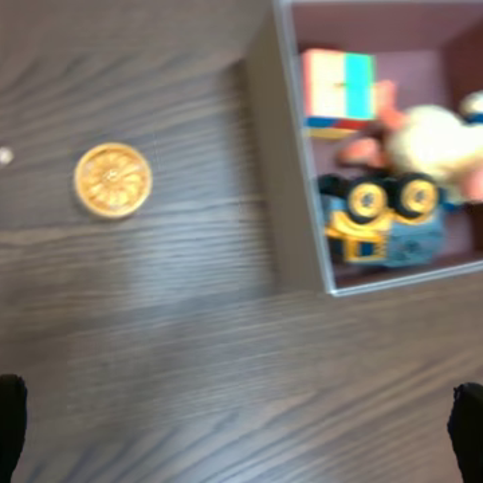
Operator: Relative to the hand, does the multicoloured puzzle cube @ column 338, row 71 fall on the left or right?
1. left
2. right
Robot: 2.
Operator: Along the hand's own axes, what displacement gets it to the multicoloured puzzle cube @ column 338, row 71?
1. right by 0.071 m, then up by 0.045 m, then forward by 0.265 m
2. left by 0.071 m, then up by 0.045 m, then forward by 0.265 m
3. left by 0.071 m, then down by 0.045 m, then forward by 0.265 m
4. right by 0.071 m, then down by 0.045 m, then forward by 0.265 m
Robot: 1.
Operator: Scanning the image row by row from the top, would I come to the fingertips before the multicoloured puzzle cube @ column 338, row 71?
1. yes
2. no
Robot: 2.
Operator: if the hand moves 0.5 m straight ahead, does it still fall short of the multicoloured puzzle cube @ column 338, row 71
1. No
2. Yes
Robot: 1.
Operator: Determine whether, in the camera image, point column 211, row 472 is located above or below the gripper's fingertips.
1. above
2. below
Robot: 2.
